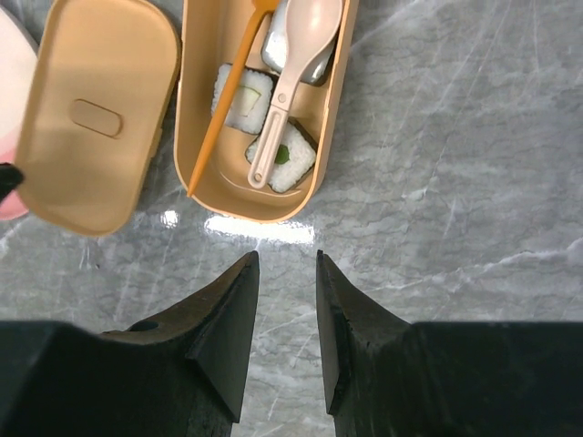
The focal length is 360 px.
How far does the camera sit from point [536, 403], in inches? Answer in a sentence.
The camera sees point [536, 403] at a depth of 1.2 inches.
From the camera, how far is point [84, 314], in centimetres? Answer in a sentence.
Looking through the camera, point [84, 314] is about 37.5 centimetres away.
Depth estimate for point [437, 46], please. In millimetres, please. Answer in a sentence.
The distance between the lens and point [437, 46] is 227 millimetres.
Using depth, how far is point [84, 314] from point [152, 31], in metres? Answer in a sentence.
Point [84, 314] and point [152, 31] are 0.291 metres apart.
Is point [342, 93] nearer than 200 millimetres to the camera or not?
No.
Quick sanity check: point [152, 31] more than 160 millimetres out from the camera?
Yes.
